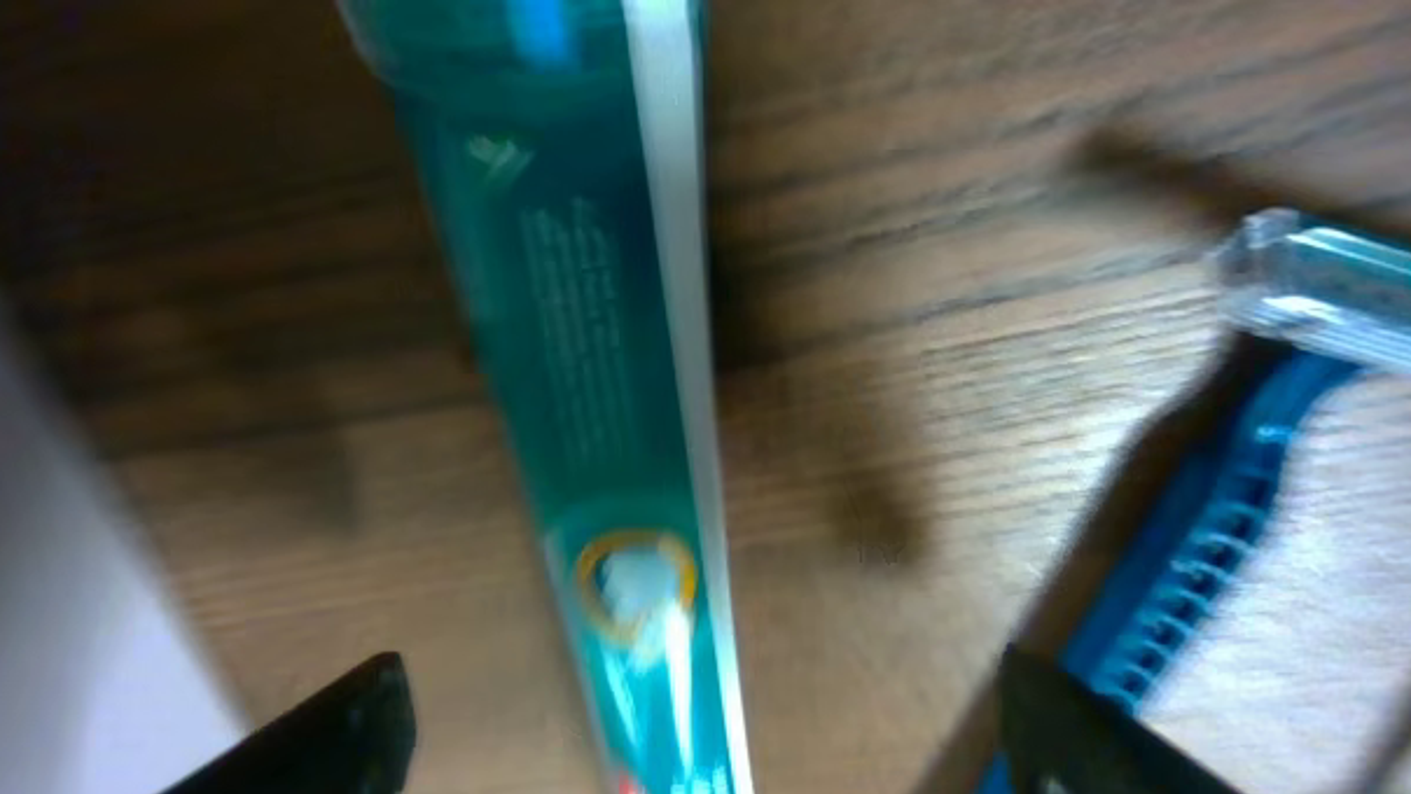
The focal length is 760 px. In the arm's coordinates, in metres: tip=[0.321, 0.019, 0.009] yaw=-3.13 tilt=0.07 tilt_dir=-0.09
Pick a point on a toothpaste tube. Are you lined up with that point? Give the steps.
Toothpaste tube: pixel (545, 85)
Spot straight below the gripper: (687, 680)
Offset right in the image ≈ -0.015 m
Offset up in the image ≈ 0.070 m
Image right, in the arm's axes = (cos(yaw), sin(yaw)) = (cos(-3.13), sin(-3.13)) = (-1.000, -0.012)
Image up, in the arm's axes = (-sin(yaw), cos(yaw)) = (0.012, -1.000)
Move = offset right × image right + offset up × image up = -0.015 × (-1.000, -0.012) + 0.070 × (0.012, -1.000) = (0.016, -0.070) m
New position = tip + move = (0.321, 0.019) + (0.016, -0.070) = (0.337, -0.051) m
Length of the move = √(0.016² + (-0.070)²) = 0.072 m
Lined up (within 0.02 m)? 0.072 ≥ 0.02, so no
